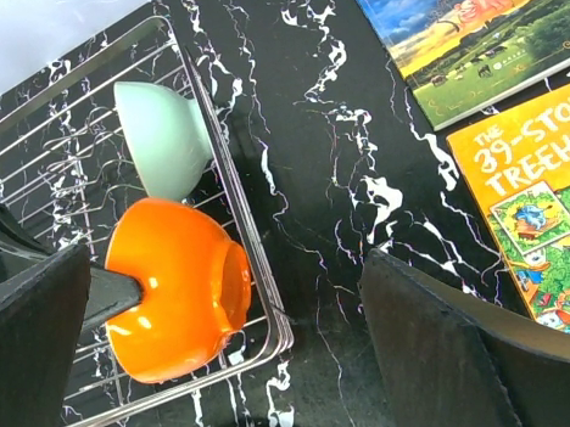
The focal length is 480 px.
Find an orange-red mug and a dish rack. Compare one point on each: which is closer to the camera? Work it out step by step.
Orange-red mug: pixel (193, 275), depth ≈ 25.8 cm
Dish rack: pixel (60, 169), depth ≈ 58.7 cm
Comparison: 25.8 < 58.7
Answer: orange-red mug
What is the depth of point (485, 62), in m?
0.377
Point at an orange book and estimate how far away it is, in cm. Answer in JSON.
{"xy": [534, 162], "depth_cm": 33.0}
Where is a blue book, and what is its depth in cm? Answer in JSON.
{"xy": [480, 10], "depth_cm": 39.1}
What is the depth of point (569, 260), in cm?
30.5
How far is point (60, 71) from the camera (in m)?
0.644
